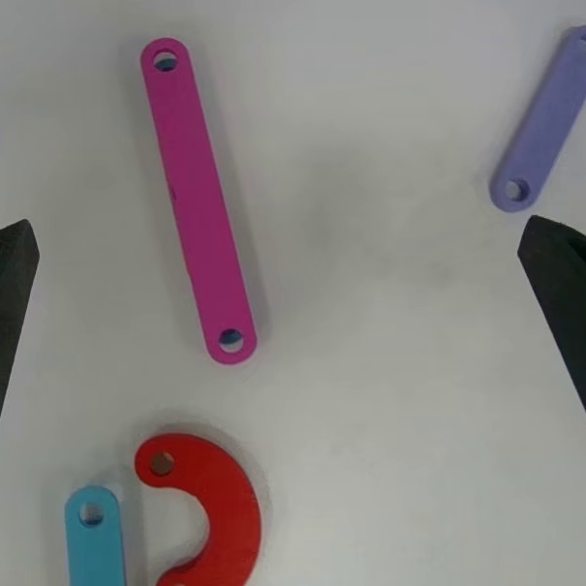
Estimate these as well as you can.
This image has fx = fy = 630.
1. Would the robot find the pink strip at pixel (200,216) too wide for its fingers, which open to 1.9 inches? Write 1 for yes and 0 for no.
0
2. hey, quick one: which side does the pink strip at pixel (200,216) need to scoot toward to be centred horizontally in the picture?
right
